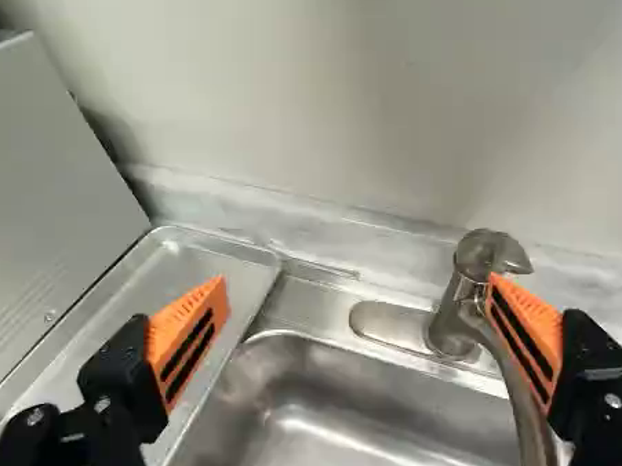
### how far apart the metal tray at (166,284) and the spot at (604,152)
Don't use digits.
twenty-three inches

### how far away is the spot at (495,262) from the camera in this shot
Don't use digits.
eleven inches

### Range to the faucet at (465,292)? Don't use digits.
twelve inches

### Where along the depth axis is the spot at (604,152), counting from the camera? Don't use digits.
eleven inches

